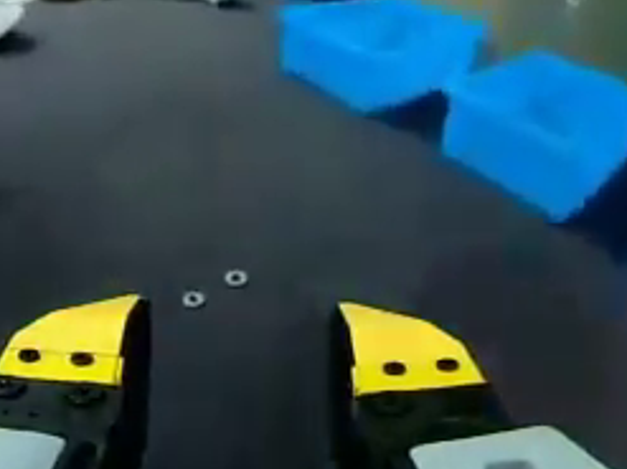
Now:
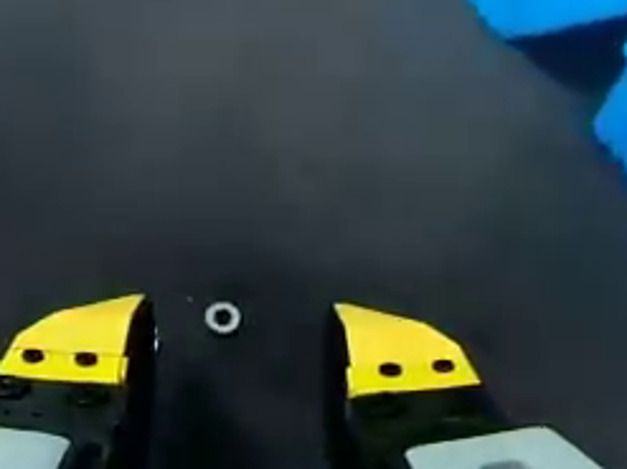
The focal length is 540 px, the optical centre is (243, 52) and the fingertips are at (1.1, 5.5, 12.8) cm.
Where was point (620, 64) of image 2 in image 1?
[446, 101]
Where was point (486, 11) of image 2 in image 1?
[353, 101]
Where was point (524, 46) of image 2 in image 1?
[387, 118]
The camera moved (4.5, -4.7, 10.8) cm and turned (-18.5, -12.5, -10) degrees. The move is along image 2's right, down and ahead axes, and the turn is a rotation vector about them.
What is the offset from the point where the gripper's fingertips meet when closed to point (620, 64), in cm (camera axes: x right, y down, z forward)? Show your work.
Match in image 1: (446, 101)
Lens distortion: too large to triangulate
Depth by eye ~ 26.1 cm
Right of the camera ~ 22.2 cm
Down from the camera ~ 0.7 cm
Offset = (right, down, depth) - fingertips = (22.2, 0.7, 26.1) - (1.1, 5.5, 12.8) = (21.1, -4.8, 13.3) cm
Would closing now pinch that exact spot? no
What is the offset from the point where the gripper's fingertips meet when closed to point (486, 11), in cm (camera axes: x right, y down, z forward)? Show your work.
Match in image 1: (353, 101)
Lens distortion: too large to triangulate
Depth by eye ~ 27.1 cm
Right of the camera ~ 13.2 cm
Down from the camera ~ -2.2 cm
Offset = (right, down, depth) - fingertips = (13.2, -2.2, 27.1) - (1.1, 5.5, 12.8) = (12.1, -7.7, 14.3) cm
Would closing now pinch that exact spot? no
